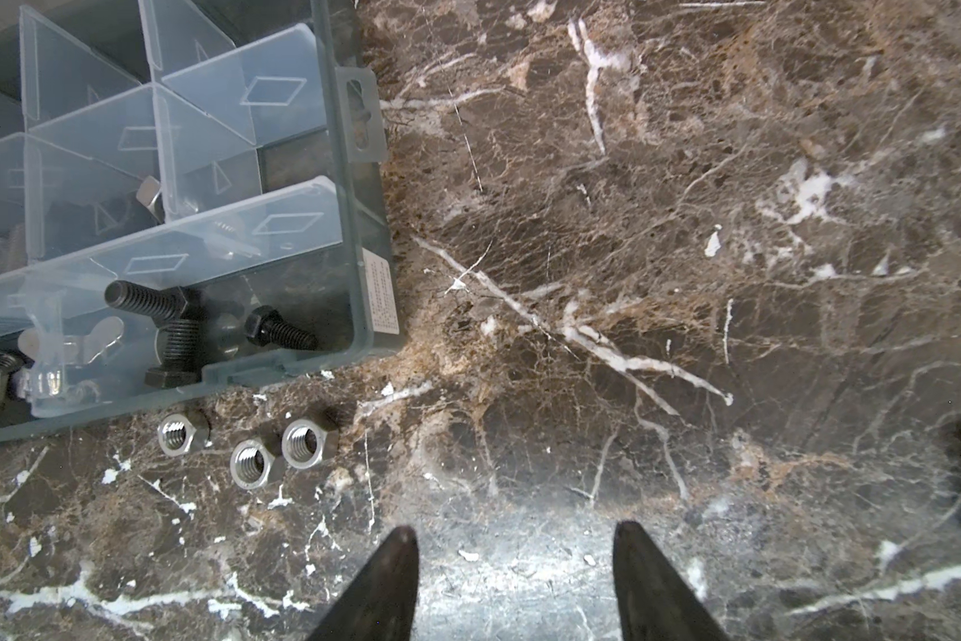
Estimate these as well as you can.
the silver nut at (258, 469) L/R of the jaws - Left.
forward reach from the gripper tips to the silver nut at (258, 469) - 9.0 cm.
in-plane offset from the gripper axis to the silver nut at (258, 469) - 13.6 cm to the left, then 6.8 cm down.
